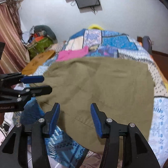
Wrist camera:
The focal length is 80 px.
**Question:** how far away is the spot at (78, 117) from the camera in this shot
[centimetres] No need to be exact. Number only.
**Answer:** 14

**Question:** Say the depth of the spot at (91, 93). [centimetres] No need to be exact. Number only.
**Answer:** 18

**Question:** Which one is more distant from the lens: the spot at (87, 106) or the spot at (30, 95)?
**Answer:** spot at (87, 106)

**Question:** Calculate the distance from the spot at (101, 112) to the spot at (91, 93). [centimetres] No need to be exact. Number only.
**Answer:** 9

**Question:** Next: the spot at (32, 38) or the spot at (63, 85), which is closer to the camera?
**Answer:** spot at (63, 85)

**Question:** please estimate depth for the spot at (101, 112)
[centimetres] No need to be exact. Number only.
**Answer:** 9

